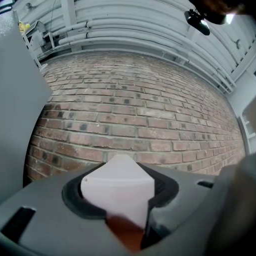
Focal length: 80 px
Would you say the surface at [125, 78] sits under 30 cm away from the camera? no
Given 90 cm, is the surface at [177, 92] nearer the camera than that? yes
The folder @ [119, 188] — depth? 5.5 cm
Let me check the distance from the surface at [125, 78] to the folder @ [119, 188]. 61.0 cm
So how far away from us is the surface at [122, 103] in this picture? 39.8 cm
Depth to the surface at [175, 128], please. 39.4 cm
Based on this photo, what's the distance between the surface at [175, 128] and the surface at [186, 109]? 22.4 cm
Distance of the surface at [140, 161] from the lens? 30.0 cm
